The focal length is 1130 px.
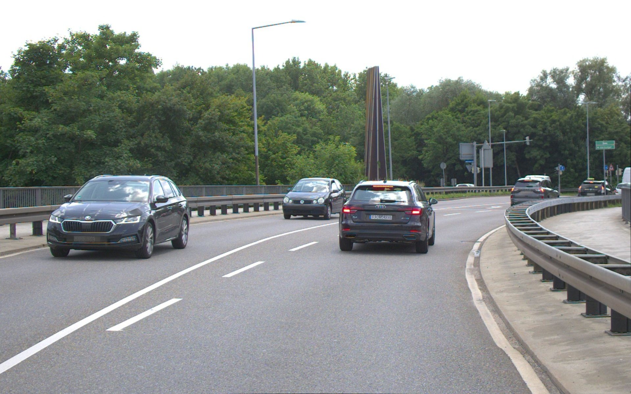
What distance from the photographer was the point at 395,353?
993cm

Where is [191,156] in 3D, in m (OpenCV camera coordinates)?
(-5.70, -1.71, 52.62)

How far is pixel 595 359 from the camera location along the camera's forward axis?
904 cm

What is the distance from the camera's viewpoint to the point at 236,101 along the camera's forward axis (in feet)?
173

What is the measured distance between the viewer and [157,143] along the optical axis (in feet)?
167

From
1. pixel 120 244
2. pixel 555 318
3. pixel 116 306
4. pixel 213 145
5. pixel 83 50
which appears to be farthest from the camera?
pixel 83 50

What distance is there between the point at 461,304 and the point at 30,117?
42.6 meters

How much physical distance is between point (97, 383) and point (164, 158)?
44171 millimetres

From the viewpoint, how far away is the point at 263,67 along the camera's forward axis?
5334 centimetres

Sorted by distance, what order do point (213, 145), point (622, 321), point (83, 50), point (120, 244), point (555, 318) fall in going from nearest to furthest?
point (622, 321) < point (555, 318) < point (120, 244) < point (213, 145) < point (83, 50)

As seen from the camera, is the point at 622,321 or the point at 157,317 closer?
the point at 622,321

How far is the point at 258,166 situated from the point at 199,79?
5.30 metres

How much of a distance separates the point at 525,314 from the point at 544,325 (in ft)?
3.32

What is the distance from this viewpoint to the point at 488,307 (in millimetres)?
13406

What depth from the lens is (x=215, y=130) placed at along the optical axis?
5298 cm

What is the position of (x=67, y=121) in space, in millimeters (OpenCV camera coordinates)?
(-11170, -3209, 51120)

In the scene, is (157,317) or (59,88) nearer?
(157,317)

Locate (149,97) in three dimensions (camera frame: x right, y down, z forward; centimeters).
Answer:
(-756, -439, 5188)

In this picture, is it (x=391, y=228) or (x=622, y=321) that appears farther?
(x=391, y=228)

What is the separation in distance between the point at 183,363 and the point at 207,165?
43397 millimetres

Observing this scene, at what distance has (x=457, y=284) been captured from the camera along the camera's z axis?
16.3 metres

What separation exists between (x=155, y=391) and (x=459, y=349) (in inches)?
130

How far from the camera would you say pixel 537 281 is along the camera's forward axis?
617 inches
